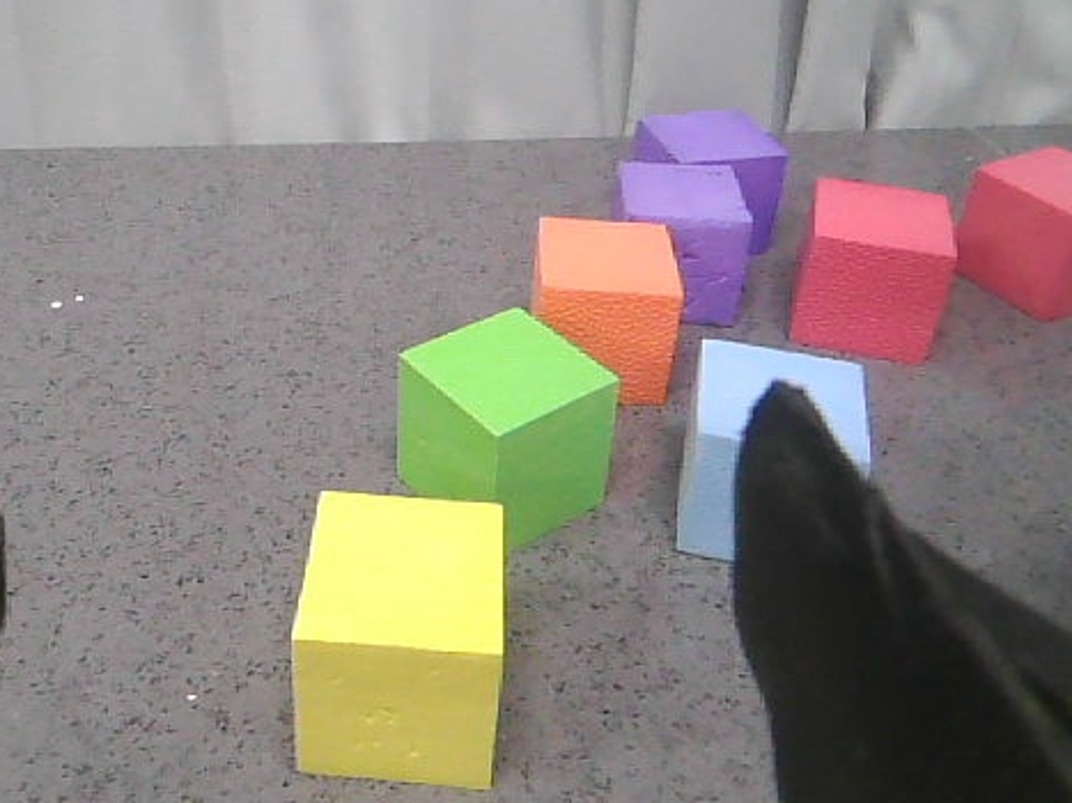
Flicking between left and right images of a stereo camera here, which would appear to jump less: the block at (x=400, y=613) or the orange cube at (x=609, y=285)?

The orange cube

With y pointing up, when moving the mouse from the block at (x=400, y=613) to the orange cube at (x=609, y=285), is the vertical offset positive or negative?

Positive

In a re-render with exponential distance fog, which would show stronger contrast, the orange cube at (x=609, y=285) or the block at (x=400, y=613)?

The block

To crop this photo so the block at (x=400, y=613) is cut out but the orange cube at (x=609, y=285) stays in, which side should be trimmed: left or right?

Left

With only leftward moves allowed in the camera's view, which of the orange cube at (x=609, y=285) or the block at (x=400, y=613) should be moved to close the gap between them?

The orange cube

